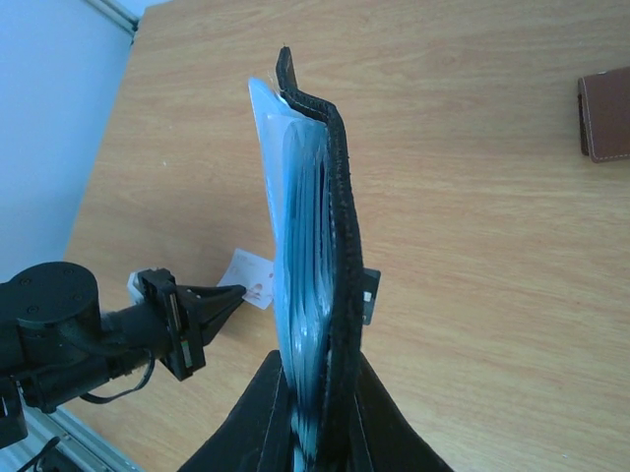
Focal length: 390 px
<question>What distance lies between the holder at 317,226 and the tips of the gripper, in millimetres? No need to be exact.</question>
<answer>38</answer>
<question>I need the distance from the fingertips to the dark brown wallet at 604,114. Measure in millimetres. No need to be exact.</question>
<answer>328</answer>
